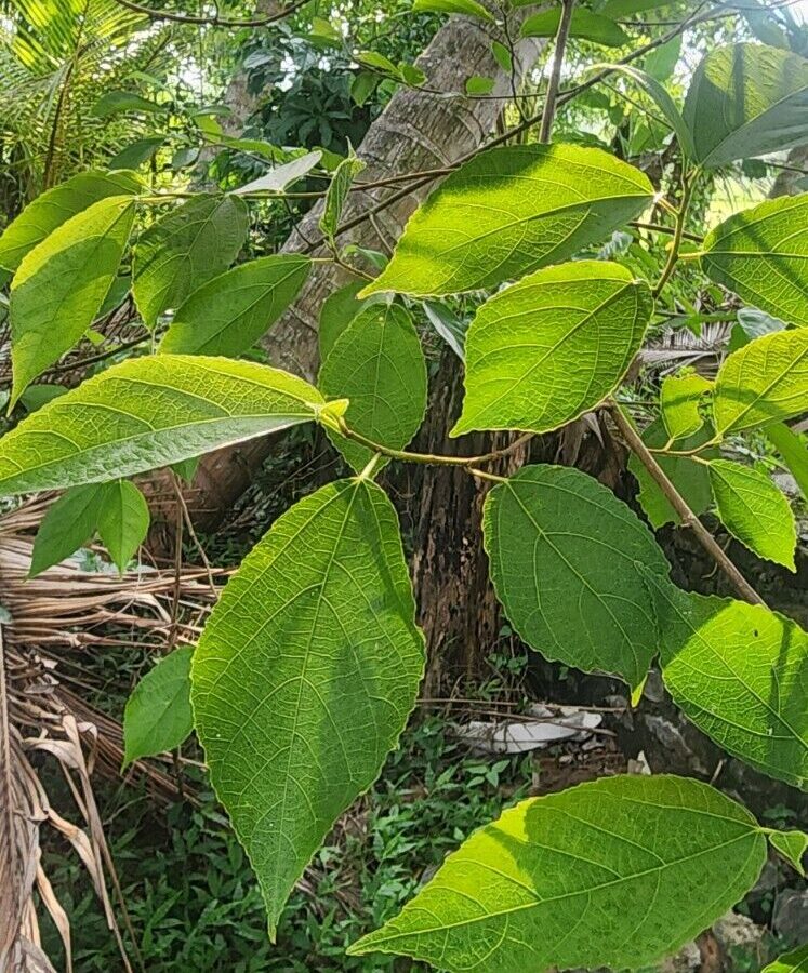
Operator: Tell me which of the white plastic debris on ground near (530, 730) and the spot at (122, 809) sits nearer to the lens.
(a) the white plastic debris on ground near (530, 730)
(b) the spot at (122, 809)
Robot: b
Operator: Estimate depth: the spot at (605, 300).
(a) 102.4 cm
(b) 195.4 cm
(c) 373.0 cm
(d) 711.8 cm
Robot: a
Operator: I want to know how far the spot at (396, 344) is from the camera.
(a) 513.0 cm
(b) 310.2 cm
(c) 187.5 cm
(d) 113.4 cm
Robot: d
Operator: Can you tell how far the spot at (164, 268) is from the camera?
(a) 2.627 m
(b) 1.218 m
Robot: b
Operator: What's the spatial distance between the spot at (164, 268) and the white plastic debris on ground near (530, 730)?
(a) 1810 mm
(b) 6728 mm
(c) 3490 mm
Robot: a
